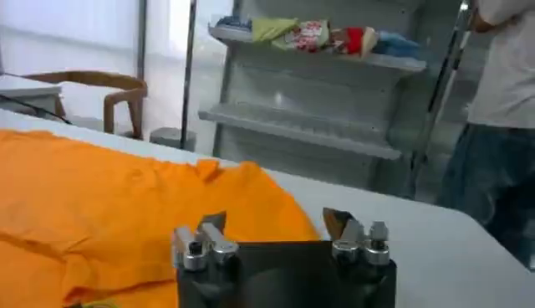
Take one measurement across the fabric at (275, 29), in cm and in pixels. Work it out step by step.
Physical span ≈ 15.8 cm
Edge pixels: (252, 29), (291, 29)
Span in pixels = 291 − 252 = 39 px
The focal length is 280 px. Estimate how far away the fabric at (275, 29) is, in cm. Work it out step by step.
Depth = focal length × physical span / span in pixels = 280 × 15.8 / 39 = 113.4 cm
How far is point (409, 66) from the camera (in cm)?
107.5
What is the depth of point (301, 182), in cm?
50.4
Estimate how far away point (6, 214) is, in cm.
28.8
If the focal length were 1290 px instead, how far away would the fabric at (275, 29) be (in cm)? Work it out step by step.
Depth = focal length × physical span / span in pixels = 1290 × 15.8 / 39 = 522.6 cm
